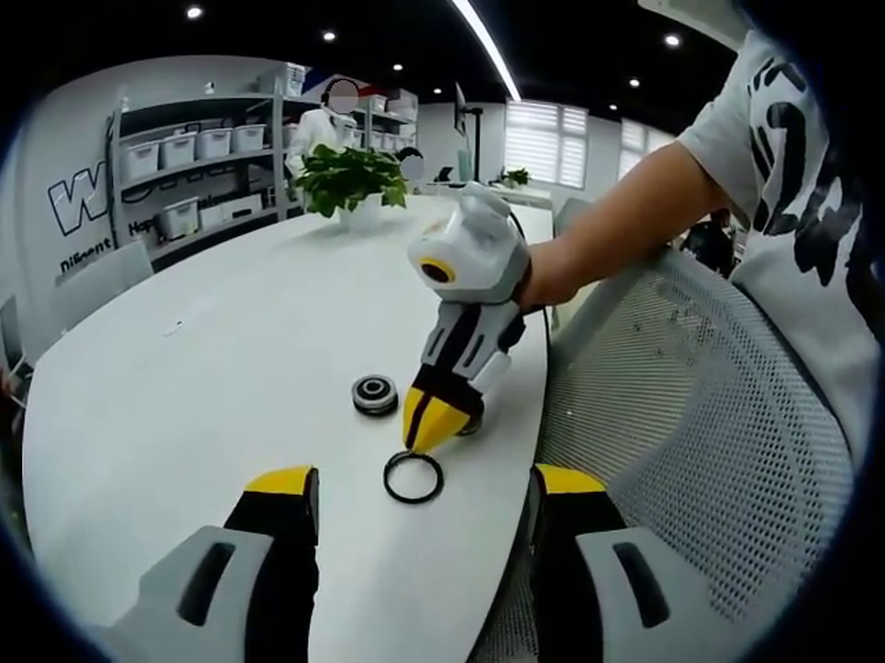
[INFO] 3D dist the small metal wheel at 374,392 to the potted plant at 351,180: 74.4 cm
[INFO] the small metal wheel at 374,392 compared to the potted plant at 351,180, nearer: the small metal wheel
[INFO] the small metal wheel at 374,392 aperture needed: 4.1 cm
